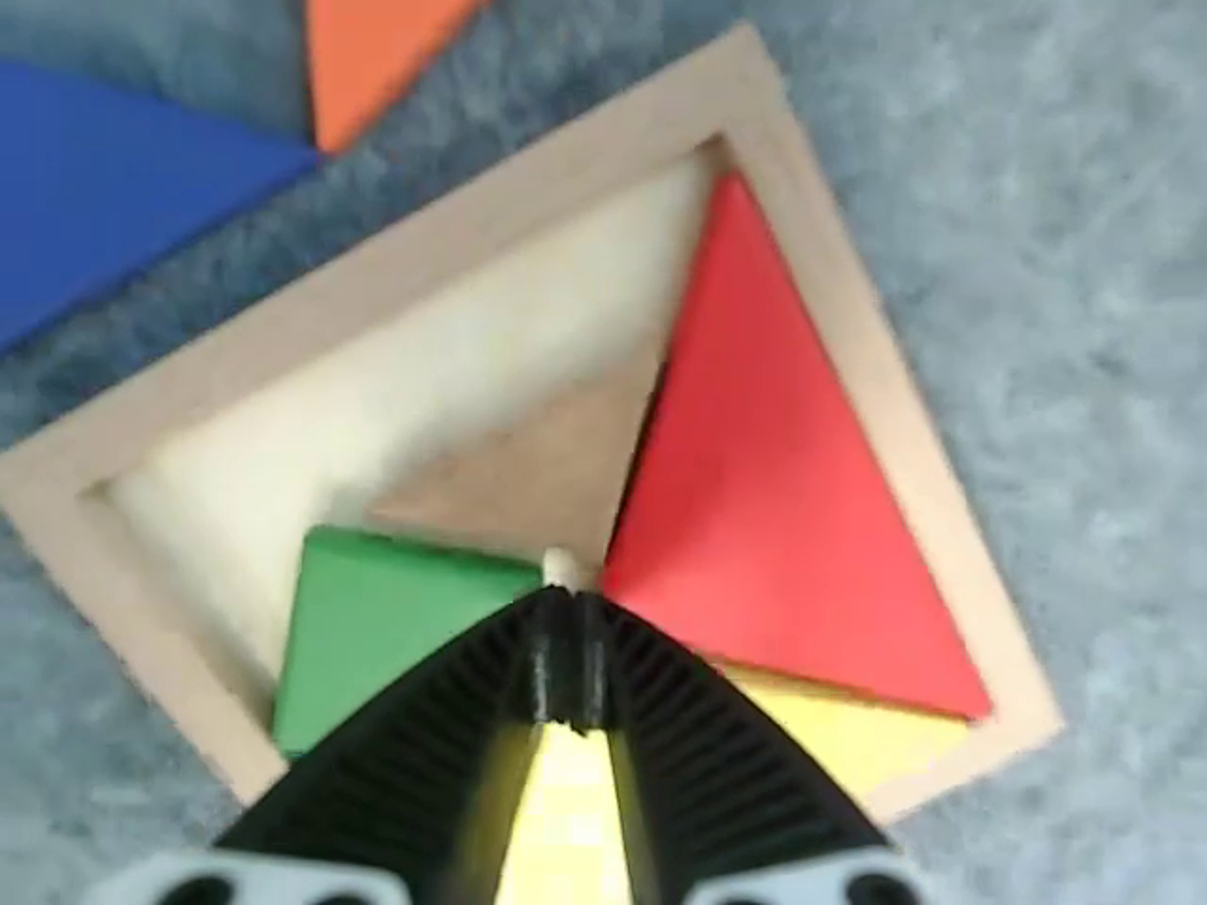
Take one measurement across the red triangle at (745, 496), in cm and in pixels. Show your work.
Actual size ≈ 4.2 cm
Edge pixels: (607, 562), (865, 441)
Apparent size = √((865 - 607)² + (562 - 441)²) = 285 px
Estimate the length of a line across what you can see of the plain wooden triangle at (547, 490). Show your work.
Actual size ≈ 2.4 cm
Edge pixels: (512, 425), (589, 567)
Apparent size = √((589 - 512)² + (567 - 425)²) = 162 px
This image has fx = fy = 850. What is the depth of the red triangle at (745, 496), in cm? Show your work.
Distance from the camera = focal length × actual size / apparent size = 850 × 4.2 / 285 = 12.5 cm
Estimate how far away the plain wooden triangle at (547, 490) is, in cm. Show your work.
Distance from the camera = focal length × actual size / apparent size = 850 × 2.4 / 162 = 12.6 cm
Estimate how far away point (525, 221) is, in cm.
11.3
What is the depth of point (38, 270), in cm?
10.9
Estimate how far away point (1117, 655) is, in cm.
15.0
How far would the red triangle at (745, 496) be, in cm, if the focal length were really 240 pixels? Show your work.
Distance from the camera = focal length × actual size / apparent size = 240 × 4.2 / 285 = 3.5 cm
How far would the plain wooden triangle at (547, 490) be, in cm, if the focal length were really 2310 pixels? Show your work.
Distance from the camera = focal length × actual size / apparent size = 2310 × 2.4 / 162 = 34.2 cm
